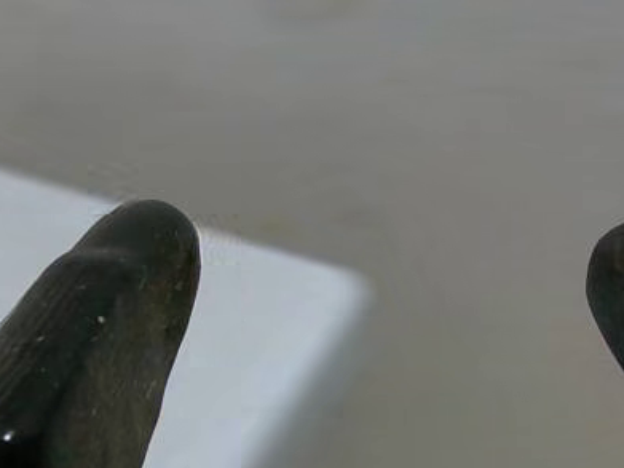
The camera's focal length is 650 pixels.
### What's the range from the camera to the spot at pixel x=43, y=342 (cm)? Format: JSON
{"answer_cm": 6.5}

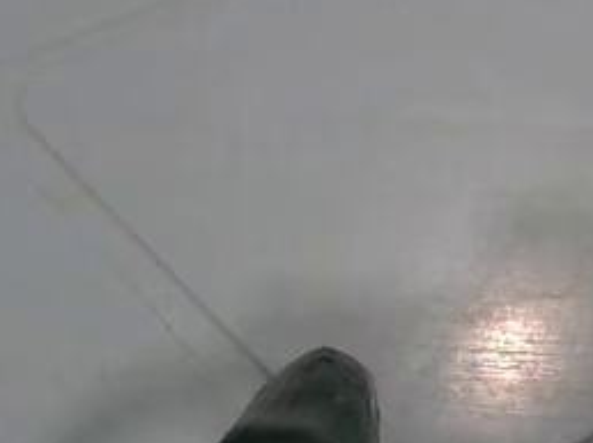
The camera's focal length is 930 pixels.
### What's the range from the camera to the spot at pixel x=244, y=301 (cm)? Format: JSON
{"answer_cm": 12.1}

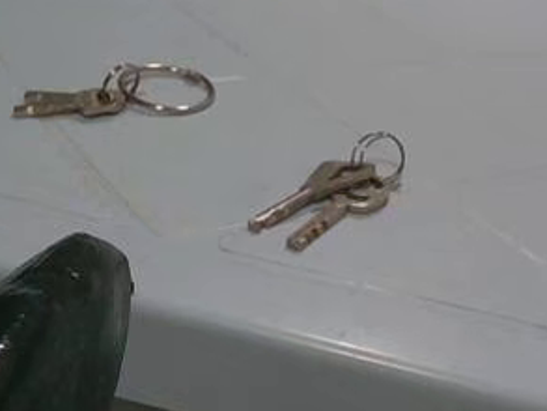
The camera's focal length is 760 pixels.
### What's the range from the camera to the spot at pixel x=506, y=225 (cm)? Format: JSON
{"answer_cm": 27.3}

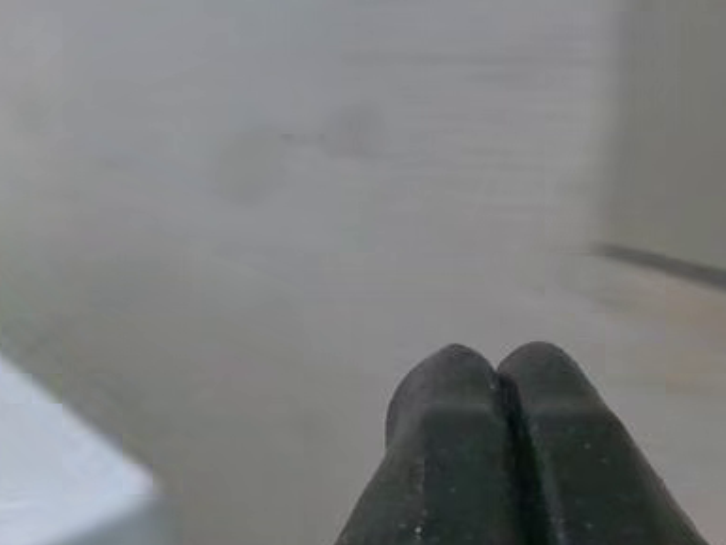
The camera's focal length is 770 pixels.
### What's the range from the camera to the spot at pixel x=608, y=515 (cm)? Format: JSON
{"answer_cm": 6.1}

